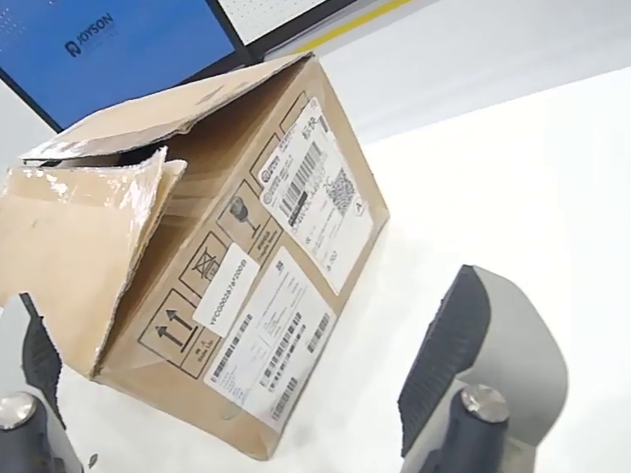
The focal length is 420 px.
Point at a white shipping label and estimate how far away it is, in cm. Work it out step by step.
Pixel: (263, 365)
Edge pixels: (239, 406), (312, 283)
Size in the image = sqrt((312 - 239)^2 + (406 - 283)^2) = 143 px
Physical size: about 9.6 cm
Distance from the camera = focal length * physical size / size in the image = 420 * 9.6 / 143 = 28.2 cm
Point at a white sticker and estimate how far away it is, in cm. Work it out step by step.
Pixel: (221, 303)
Edge pixels: (208, 328), (246, 254)
Size in the image = sqrt((246 - 208)^2 + (328 - 254)^2) = 83 px
Physical size: about 4.8 cm
Distance from the camera = focal length * physical size / size in the image = 420 * 4.8 / 83 = 24.3 cm
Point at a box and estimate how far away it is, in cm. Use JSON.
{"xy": [190, 237], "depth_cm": 22.1}
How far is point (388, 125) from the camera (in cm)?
137.1
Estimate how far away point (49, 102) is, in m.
2.759
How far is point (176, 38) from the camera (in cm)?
230.6
